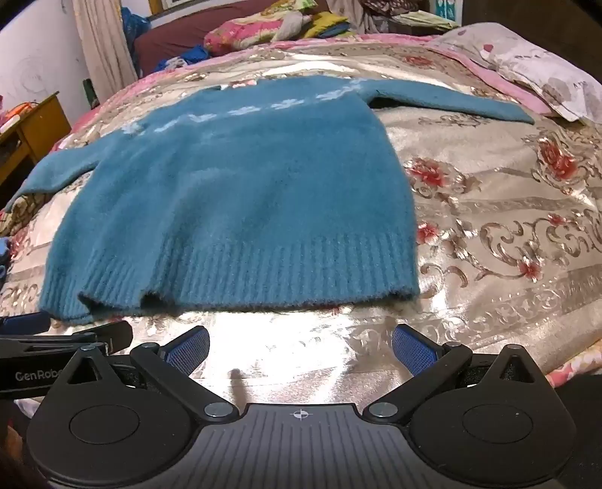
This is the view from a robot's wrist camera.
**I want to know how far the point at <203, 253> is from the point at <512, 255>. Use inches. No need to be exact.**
roughly 10 inches

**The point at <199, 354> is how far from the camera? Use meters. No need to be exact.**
I'd estimate 0.12 meters.

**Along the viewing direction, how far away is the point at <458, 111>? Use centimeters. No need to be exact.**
I'd say 36 centimeters.

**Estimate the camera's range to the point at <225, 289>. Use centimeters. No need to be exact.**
Roughly 20 centimeters.

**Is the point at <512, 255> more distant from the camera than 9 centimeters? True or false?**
true

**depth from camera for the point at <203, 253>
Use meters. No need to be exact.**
Roughly 0.22 meters from the viewpoint.

